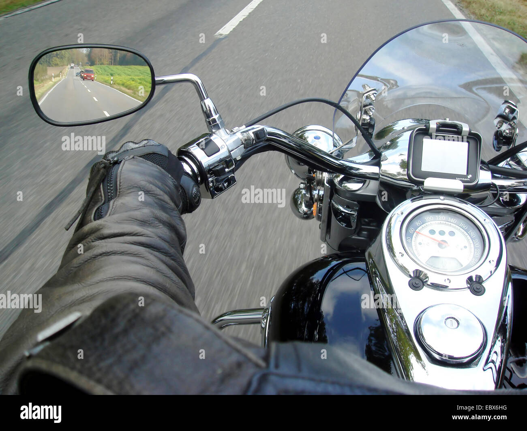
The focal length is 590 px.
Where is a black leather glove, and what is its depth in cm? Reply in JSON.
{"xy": [110, 182], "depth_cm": 78.3}
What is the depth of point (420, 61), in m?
1.02
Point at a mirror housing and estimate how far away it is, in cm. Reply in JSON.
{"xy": [81, 96], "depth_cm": 100.2}
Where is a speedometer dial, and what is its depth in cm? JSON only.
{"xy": [444, 241], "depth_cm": 79.9}
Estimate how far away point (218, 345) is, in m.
0.46
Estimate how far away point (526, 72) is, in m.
0.97
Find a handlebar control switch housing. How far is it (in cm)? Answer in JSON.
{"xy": [212, 162], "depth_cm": 87.8}
